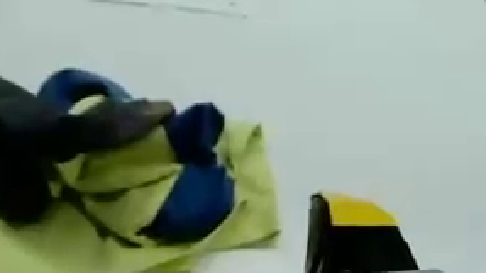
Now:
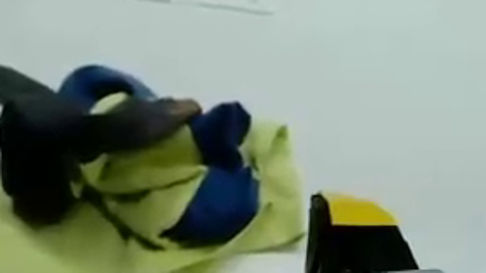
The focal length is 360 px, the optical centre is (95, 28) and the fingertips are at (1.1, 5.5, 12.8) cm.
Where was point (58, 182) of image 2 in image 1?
[37, 182]
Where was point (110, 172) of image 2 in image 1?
[88, 171]
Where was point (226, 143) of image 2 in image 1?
[200, 142]
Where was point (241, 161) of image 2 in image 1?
[215, 160]
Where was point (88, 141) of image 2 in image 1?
[66, 142]
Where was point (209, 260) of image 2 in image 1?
[184, 257]
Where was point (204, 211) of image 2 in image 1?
[179, 208]
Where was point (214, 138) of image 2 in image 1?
[188, 138]
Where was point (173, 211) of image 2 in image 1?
[149, 208]
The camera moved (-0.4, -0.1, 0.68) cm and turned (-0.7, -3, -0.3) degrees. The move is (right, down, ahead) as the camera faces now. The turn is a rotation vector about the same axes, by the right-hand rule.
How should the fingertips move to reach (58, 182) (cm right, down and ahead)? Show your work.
Same point in image 1: (37, 182)
Lens distortion: too large to triangulate
Estimated depth ≈ 23.3 cm
Right of the camera ≈ -2.6 cm
Down from the camera ≈ 10.7 cm
From the fingertips = (right, down, depth) - fingertips = (-2.6, 10.7, 23.3) - (1.1, 5.5, 12.8) = (-3.7, 5.2, 10.5) cm
Between the fingers? no
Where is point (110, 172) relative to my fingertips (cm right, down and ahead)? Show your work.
Same point in image 1: (88, 171)
Lens distortion: small
Without the rotation = (88, 171) rotated by (0.7, 3, 0.3) degrees = (106, 166)
Disparity in y = 166 - 172 = -6 px, too small to triangulate
Estimated depth ≈ 23.2 cm
Right of the camera ≈ 1.0 cm
Down from the camera ≈ 9.8 cm
From the fingertips = (right, down, depth) - fingertips = (1.0, 9.8, 23.2) - (1.1, 5.5, 12.8) = (-0.1, 4.3, 10.4) cm
Between the fingers? no
